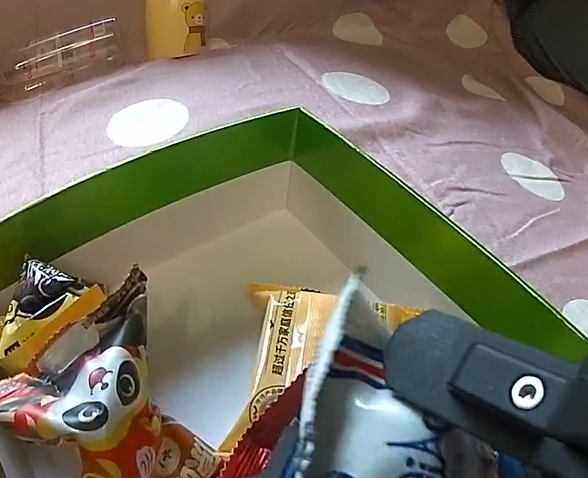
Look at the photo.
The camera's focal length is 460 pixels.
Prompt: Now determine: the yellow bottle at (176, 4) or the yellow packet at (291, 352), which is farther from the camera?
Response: the yellow bottle

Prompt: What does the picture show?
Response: A black gripper reaches over an open green-rimmed box holding several colorful snack packets, set on a pinkish cloth with white spots.

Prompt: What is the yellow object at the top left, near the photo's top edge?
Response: It is a yellow container with a cartoon bear on it.

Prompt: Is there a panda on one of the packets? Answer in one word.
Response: Yes

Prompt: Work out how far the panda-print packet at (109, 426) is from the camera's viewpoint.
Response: 0.122 m

